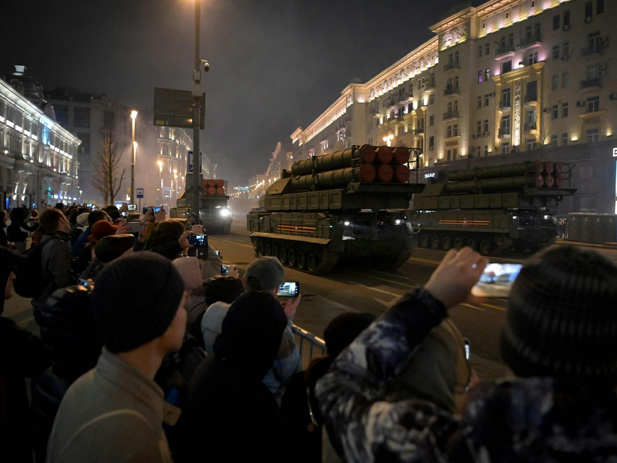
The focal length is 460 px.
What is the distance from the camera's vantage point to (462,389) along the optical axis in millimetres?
1362

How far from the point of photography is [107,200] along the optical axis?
118ft

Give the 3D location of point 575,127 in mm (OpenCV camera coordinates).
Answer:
(21032, -8168, 36116)

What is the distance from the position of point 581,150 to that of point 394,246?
28583 millimetres

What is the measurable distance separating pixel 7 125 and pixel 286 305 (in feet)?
170

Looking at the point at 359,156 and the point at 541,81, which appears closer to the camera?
the point at 359,156

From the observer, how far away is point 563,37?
123 ft

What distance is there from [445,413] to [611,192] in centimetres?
3921

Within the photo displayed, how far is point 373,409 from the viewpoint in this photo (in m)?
1.17

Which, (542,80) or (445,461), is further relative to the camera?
(542,80)

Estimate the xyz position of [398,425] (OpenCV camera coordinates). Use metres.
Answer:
(0.22, 0.47, 1.11)

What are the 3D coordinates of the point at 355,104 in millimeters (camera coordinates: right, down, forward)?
(7161, -19399, 70782)

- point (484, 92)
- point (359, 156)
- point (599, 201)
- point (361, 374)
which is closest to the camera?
point (361, 374)

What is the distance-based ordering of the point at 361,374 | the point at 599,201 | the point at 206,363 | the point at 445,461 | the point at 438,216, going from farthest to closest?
1. the point at 599,201
2. the point at 438,216
3. the point at 206,363
4. the point at 361,374
5. the point at 445,461

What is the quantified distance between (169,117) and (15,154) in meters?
41.8

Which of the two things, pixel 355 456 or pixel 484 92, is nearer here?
pixel 355 456

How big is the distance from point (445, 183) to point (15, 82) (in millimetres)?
55104

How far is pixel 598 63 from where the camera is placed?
3485 cm

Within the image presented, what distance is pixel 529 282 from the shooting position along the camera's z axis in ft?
3.92

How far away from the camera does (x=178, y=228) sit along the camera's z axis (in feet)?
17.7

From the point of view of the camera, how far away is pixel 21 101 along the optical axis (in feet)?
159

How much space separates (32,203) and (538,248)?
168 ft

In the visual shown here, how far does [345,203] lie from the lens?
13955 millimetres
